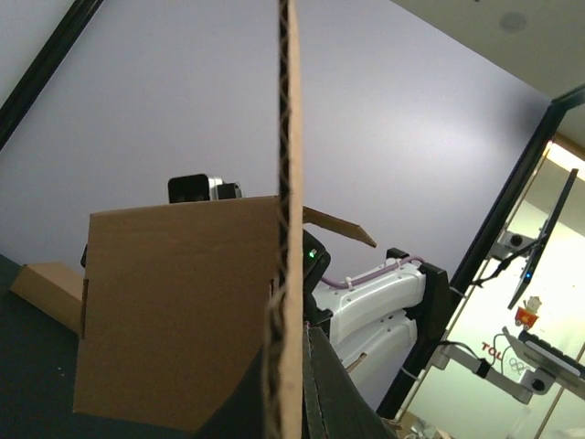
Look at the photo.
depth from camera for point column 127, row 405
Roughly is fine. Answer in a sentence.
The camera is 14 cm from point column 127, row 405.
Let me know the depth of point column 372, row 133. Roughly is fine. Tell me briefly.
80 cm from the camera.
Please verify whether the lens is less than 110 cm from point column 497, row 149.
Yes.
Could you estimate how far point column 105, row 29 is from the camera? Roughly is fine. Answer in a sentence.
I'd say 80 cm.
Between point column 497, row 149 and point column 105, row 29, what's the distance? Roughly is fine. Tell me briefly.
Estimated: 92 cm.
